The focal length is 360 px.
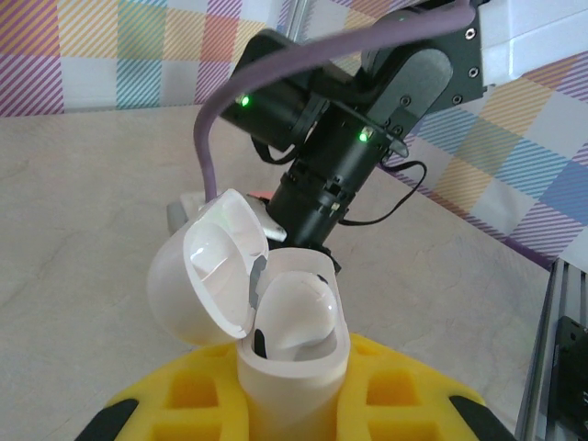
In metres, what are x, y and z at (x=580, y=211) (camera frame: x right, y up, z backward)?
(0.523, 0.018, -0.641)

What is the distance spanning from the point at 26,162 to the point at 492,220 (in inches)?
31.44

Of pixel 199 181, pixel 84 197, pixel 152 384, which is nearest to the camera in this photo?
pixel 152 384

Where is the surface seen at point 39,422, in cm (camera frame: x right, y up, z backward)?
(-16.3, -13.1, -23.4)

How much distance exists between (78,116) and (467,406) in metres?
0.652

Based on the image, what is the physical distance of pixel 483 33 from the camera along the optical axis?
206mm

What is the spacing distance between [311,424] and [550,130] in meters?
0.761

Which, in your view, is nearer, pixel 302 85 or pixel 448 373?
pixel 302 85

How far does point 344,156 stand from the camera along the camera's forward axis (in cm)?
25.5

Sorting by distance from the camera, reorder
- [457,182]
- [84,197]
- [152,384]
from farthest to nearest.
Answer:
[457,182] → [84,197] → [152,384]

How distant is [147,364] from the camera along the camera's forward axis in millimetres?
284

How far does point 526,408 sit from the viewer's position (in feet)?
1.198

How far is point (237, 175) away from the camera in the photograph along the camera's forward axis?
0.566 m

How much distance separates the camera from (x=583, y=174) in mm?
623

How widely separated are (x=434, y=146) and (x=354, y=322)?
0.516m

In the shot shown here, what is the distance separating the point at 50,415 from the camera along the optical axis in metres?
0.238

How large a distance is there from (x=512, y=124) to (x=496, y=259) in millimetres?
262

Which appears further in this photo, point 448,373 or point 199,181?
point 199,181

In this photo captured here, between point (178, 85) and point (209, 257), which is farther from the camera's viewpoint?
point (178, 85)

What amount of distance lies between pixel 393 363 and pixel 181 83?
2.486 feet

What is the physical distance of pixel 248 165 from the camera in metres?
0.599

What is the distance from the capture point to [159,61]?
2.159 ft

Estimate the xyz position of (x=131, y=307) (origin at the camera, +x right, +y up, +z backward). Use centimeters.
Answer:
(-14.1, -7.7, -32.2)
